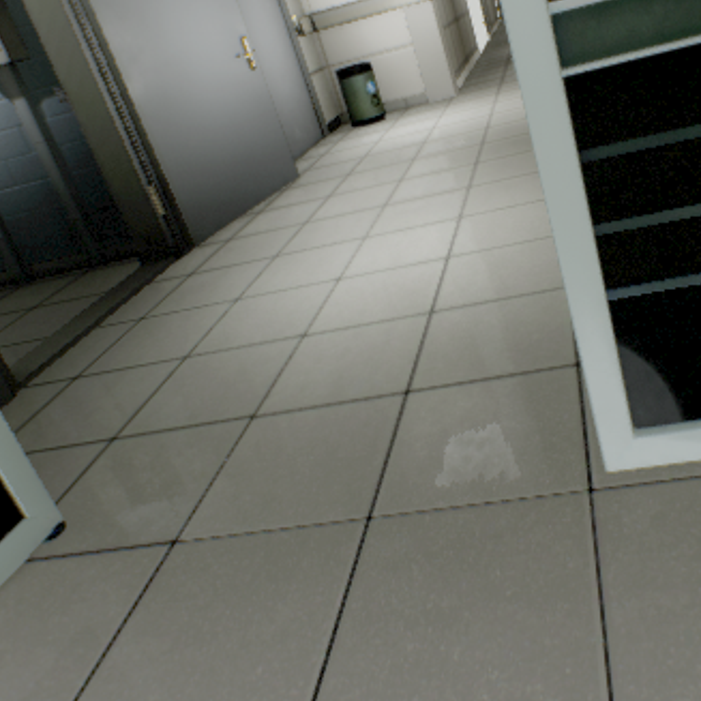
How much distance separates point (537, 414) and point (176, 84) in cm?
330

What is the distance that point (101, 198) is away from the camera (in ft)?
14.5

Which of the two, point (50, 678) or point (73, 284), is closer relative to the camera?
point (50, 678)

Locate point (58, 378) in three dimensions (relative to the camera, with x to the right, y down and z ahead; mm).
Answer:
(-1160, 84, 3067)

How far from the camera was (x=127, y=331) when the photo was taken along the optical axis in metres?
3.33

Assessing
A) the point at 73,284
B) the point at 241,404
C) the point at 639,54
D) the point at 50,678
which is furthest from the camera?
the point at 73,284

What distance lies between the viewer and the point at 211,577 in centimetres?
165

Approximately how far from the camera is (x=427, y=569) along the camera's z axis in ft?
4.70

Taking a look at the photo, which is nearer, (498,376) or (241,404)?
(498,376)

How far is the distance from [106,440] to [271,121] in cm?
314

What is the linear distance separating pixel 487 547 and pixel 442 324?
3.40ft

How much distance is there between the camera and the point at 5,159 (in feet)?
14.6

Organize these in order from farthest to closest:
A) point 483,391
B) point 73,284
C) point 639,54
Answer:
point 73,284
point 483,391
point 639,54

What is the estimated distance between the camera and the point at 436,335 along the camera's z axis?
2.28m

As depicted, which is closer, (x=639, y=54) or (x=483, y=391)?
(x=639, y=54)

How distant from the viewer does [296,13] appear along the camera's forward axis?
650 centimetres

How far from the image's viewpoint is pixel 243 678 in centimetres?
138

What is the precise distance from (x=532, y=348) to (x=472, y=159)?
8.26 ft

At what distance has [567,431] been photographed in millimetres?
1629

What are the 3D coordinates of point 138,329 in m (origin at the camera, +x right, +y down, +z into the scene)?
(-0.93, -0.12, 3.30)

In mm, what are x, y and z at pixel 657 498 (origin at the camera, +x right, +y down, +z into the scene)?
(623, 294, 1357)

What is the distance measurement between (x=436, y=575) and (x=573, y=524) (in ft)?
0.95

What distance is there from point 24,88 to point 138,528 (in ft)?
10.7
